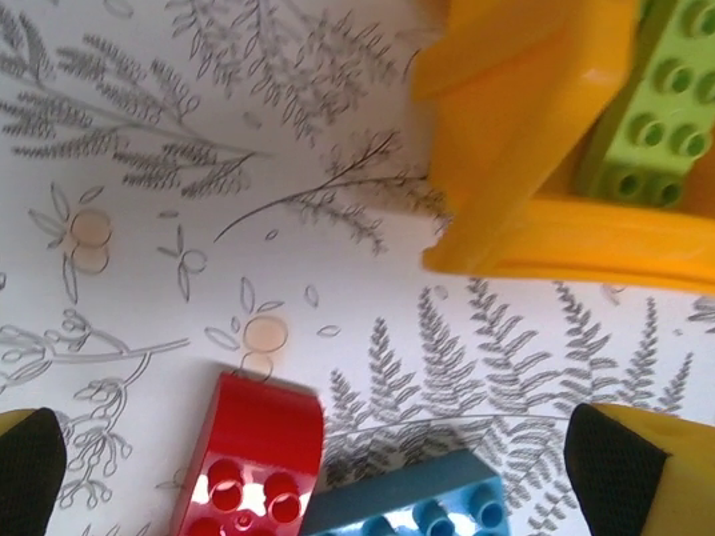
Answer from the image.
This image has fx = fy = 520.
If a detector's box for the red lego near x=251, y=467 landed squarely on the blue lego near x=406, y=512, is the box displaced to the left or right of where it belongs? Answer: right
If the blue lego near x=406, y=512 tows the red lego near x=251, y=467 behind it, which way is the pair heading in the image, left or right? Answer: right
